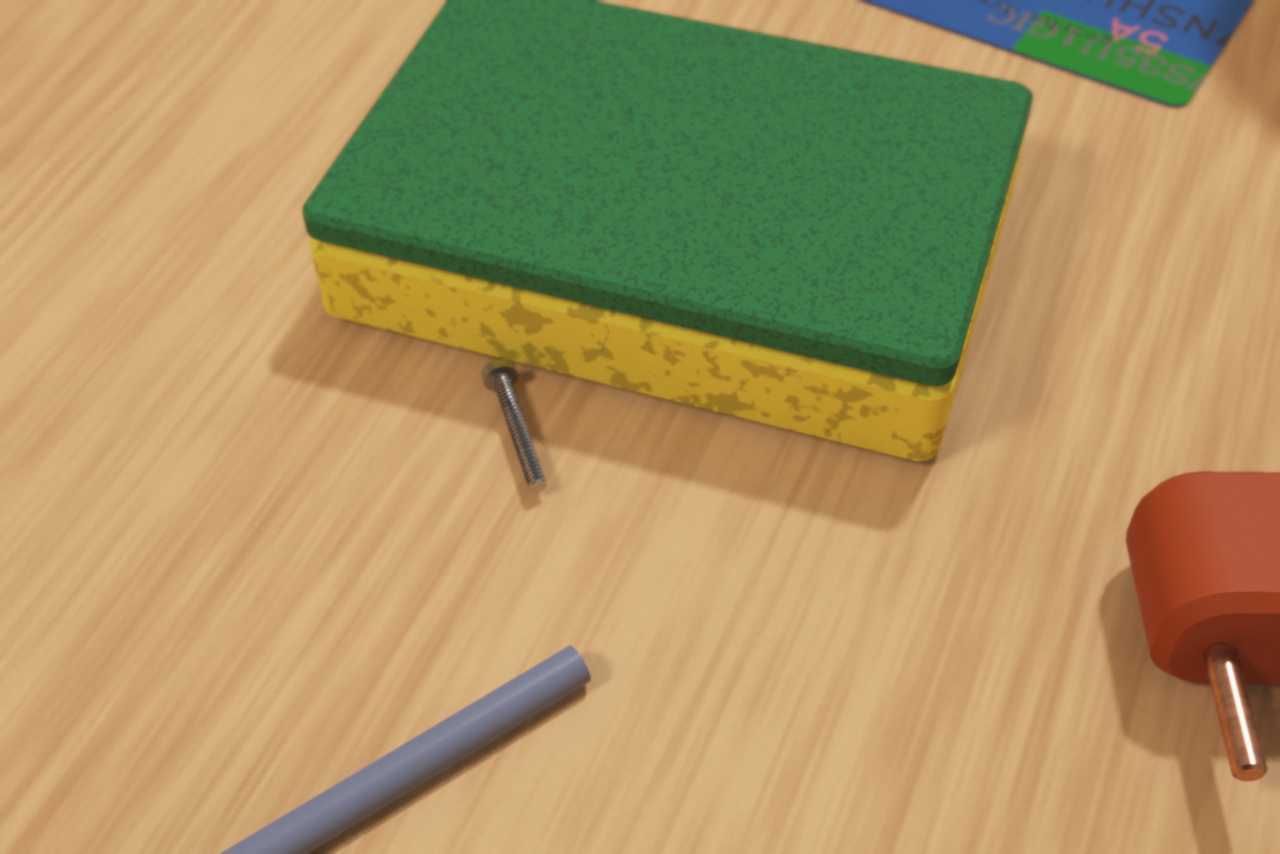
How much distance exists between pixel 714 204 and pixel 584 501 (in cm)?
5.1

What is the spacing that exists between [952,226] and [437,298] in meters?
0.081

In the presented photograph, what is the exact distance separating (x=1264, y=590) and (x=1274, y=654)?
13mm

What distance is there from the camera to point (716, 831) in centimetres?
20.7

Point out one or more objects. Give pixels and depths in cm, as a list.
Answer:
- bolt (503, 384): 25.2 cm

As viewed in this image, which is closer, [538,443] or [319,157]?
[538,443]

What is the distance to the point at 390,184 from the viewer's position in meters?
0.253

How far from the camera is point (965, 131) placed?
260 millimetres

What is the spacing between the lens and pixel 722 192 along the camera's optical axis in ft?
0.823

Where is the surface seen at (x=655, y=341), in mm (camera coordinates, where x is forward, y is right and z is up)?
(243, 2, 13)

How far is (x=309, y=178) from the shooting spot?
0.291 meters

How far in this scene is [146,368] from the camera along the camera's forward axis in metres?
0.261

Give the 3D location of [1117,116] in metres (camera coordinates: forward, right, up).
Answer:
(0.299, 0.090, 0.058)

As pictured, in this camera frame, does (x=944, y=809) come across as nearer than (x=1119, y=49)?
Yes

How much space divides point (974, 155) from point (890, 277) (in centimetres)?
3.2

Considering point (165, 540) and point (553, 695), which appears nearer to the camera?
point (553, 695)

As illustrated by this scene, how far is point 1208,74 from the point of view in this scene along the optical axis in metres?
0.307

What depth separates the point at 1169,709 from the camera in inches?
8.59
